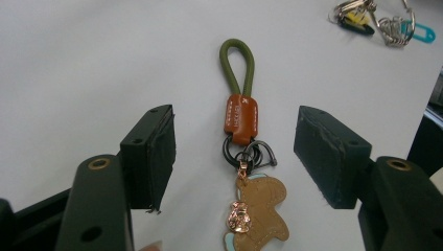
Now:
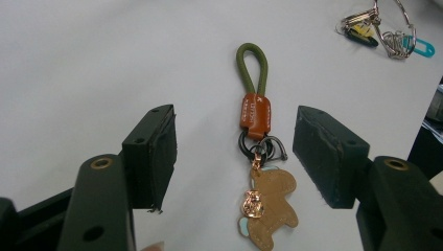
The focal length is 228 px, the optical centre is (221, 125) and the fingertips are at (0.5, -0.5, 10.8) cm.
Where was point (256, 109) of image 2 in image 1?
[241, 112]
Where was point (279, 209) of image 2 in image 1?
[268, 221]
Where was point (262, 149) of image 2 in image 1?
[248, 155]
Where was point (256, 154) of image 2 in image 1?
[241, 162]
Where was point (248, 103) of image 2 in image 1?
[232, 105]
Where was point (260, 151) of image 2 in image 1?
[246, 158]
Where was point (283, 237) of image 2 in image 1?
out of view
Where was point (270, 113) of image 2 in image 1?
[256, 115]
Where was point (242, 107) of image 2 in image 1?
[227, 110]
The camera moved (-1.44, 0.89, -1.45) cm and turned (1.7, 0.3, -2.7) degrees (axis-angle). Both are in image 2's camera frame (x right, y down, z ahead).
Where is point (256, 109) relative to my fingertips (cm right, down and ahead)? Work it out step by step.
Same point in image 1: (241, 112)
Lens distortion: small
With the camera's turn undone = (241, 112) rotated by (-1.7, -0.3, 2.7) degrees = (240, 120)
Parallax in x = 240 - 256 = -16 px
Pixels from centre = 240 - 221 = 19 px
Depth = (focal length * move right - pixels from centre * move ahead) / parallax = (228 * (-1.44) - 19 * (-1.45)) / (-16) = (-328.32 - (-27.55)) / (-16) = -300.77 / (-16) = 18.8 cm
Right of the camera = (x - centre x) * depth / focal length = (256 - 221) * 18.8 / 228 = 2.9 cm
Down from the camera = (y - centre y) * depth / focal length = (109 - 125) * 18.8 / 228 = -1.3 cm
Offset = (right, down, depth) - fingertips = (2.9, -1.3, 18.8) - (0.5, -0.5, 10.8) = (2.4, -0.8, 8.0) cm
Is that point where the fingertips would close? no
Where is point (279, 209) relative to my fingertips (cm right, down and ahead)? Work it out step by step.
Same point in image 1: (268, 221)
Lens distortion: small
With the camera's turn undone = (268, 221) rotated by (-1.7, -0.3, 2.7) degrees = (263, 231)
Parallax in y = 231 - 209 = 22 px
Pixels from centre = 231 - 125 = 106 px
Depth = (focal length * move down - pixels from centre * move ahead) / parallax = (228 * 0.89 - 106 * (-1.45)) / 22 = (202.92 - (-153.7)) / 22 = 356.62 / 22 = 16.2 cm
Right of the camera = (x - centre x) * depth / focal length = (279 - 221) * 16.2 / 228 = 4.1 cm
Down from the camera = (y - centre y) * depth / focal length = (209 - 125) * 16.2 / 228 = 6.0 cm
Offset = (right, down, depth) - fingertips = (4.1, 6.0, 16.2) - (0.5, -0.5, 10.8) = (3.6, 6.5, 5.4) cm
Is that point where the fingertips would close? no
